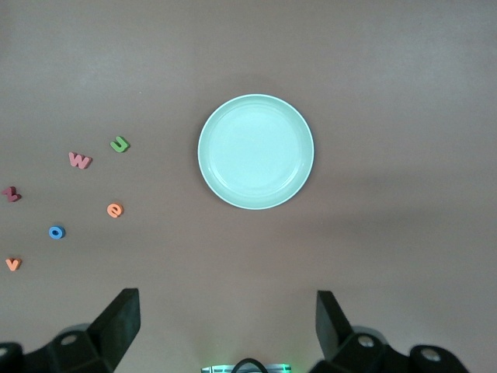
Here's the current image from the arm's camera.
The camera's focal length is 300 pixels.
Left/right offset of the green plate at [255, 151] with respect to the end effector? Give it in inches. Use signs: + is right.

+0.9

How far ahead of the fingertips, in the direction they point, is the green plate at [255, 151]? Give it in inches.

15.0

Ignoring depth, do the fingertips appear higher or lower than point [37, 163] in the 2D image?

lower

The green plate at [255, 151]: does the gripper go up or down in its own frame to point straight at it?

up

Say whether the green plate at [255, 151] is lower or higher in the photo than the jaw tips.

higher

